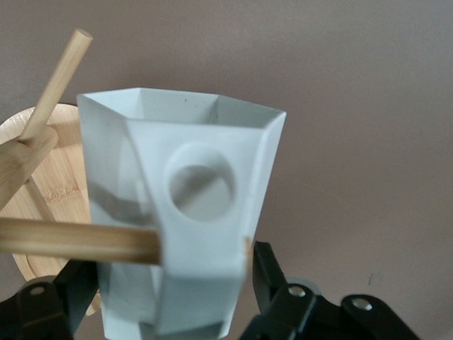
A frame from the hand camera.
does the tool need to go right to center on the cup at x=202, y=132 Yep
